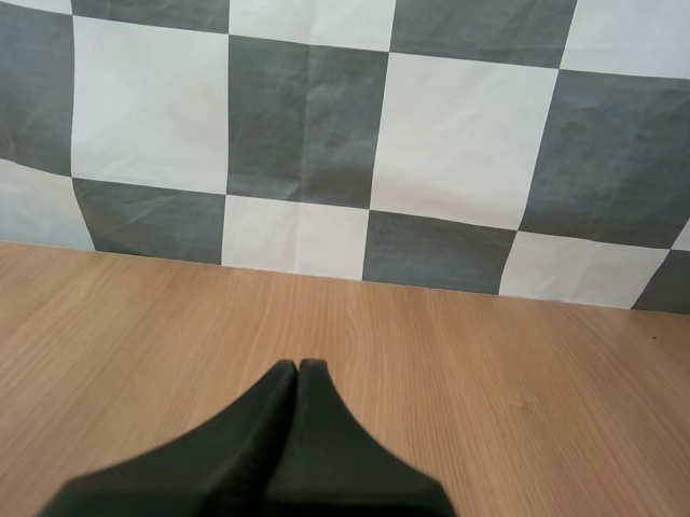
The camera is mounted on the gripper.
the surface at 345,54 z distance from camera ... 40.0cm.
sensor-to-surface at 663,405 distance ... 34.7cm.
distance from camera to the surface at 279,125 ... 42.8cm.
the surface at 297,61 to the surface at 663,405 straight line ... 45.0cm.
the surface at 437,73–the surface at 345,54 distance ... 9.0cm.
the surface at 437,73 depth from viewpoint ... 39.6cm.
